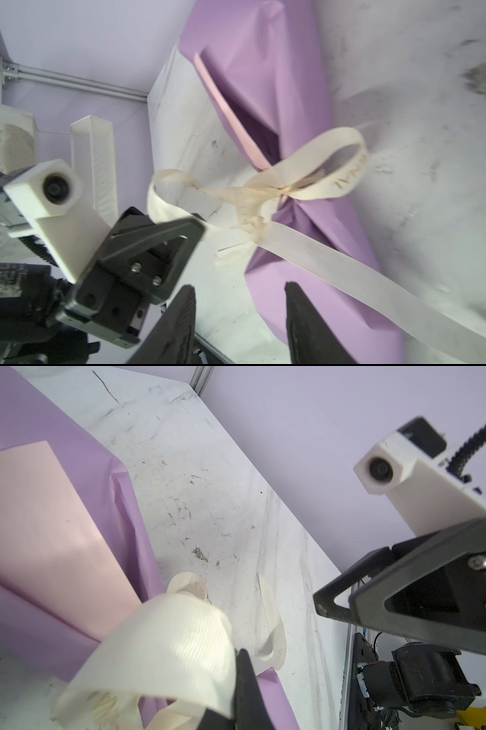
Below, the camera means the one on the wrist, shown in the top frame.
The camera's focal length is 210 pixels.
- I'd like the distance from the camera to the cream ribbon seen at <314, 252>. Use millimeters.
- The camera is 175 mm from the cream ribbon seen at <314, 252>.
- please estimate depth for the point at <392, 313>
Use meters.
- Approximately 0.152 m.
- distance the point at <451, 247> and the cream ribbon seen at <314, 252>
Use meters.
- Around 0.104 m.
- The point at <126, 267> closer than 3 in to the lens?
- No
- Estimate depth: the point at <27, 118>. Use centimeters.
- Roughly 48.3 cm from the viewpoint.
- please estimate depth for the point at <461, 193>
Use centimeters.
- Approximately 16.1 cm.
